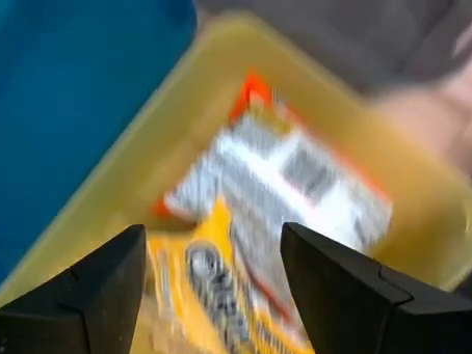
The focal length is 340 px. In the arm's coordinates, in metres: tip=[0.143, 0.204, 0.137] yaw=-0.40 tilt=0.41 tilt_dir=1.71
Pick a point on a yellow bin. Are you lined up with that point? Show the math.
Yellow bin: at (445, 221)
Where the gripper would land: (243, 212)
Gap right in the picture ≈ 0.116 m
Gap up in the picture ≈ -0.003 m
Picture right, in the arm's axes = (cos(yaw), sin(yaw)) = (cos(-0.40), sin(-0.40)) = (0.921, -0.389)
Picture up, in the arm's axes = (-sin(yaw), cos(yaw)) = (0.389, 0.921)
Move = gap right · picture right + gap up · picture up = 0.116 · (0.921, -0.389) + (-0.003) · (0.389, 0.921) = (0.106, -0.048) m
New position = tip + move = (0.143, 0.204) + (0.106, -0.048) = (0.249, 0.156) m
Length of the move = √(0.106² + (-0.048)²) = 0.116 m
Lined up (within 0.02 m)? 0.116 ≥ 0.02, so no
